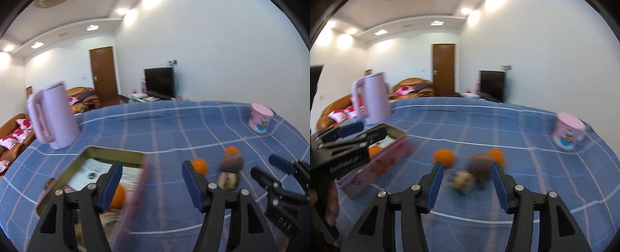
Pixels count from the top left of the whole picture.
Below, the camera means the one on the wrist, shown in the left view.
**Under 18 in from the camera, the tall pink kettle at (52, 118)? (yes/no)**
yes

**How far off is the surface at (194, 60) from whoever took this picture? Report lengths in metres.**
The camera is 1.196 m from the surface at (194, 60).

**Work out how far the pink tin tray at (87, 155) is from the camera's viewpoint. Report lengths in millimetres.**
Roughly 242 mm.

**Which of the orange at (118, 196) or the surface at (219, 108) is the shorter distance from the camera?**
The orange at (118, 196).

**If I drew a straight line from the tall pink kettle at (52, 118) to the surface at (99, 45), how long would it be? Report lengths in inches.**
I get 171.1 in.

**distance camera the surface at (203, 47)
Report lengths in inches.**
Roughly 39.4 in.

